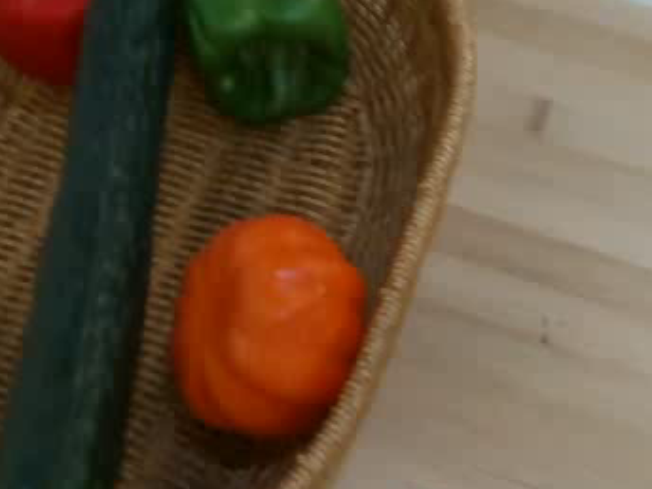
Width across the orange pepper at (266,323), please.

73 mm

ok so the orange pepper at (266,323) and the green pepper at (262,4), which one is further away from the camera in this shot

the green pepper

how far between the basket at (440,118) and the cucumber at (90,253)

145 mm

